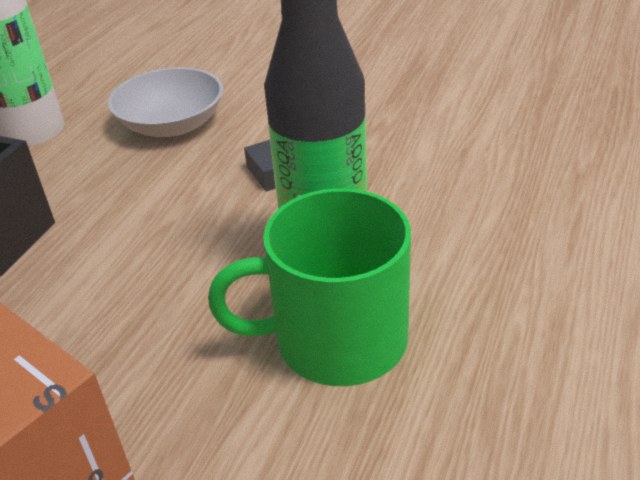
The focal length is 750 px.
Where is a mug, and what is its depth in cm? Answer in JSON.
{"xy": [331, 311], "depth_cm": 40.5}
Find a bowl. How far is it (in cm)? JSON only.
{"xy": [166, 101], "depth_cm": 71.0}
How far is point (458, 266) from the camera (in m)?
0.520
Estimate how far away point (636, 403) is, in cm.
42.3
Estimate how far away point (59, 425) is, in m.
0.212
